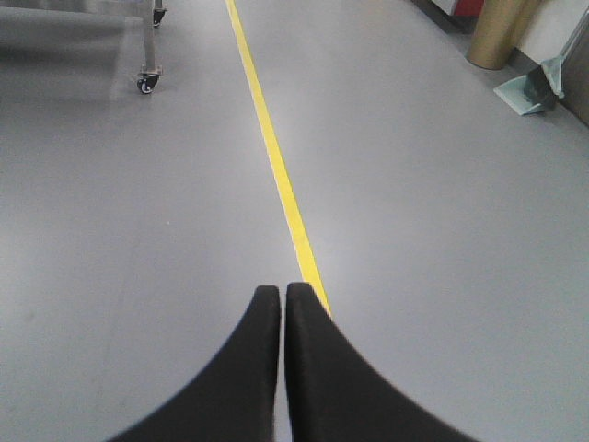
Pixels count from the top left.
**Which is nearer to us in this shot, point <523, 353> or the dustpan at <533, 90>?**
point <523, 353>

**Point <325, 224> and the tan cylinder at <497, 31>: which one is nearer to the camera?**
point <325, 224>

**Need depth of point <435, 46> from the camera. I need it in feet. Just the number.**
9.5

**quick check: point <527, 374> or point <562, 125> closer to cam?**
point <527, 374>

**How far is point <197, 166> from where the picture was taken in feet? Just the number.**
5.5

